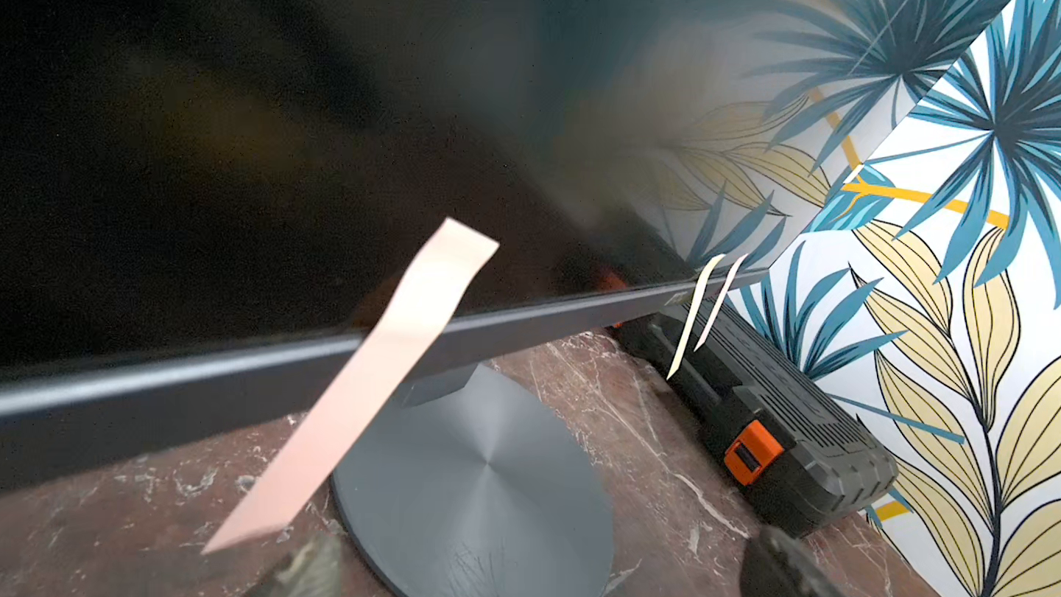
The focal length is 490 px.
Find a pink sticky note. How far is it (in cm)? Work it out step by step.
Location: (455, 254)
Endpoints: (250, 539), (474, 231)
Apparent size = sqrt((474 - 250)^2 + (539 - 231)^2) = 381 px
True size ≈ 7.1 cm
Depth = focal length * true size / apparent size = 490 * 7.1 / 381 = 9.1 cm
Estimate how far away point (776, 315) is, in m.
0.79
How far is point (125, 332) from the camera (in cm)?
5.7
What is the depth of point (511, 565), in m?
0.28
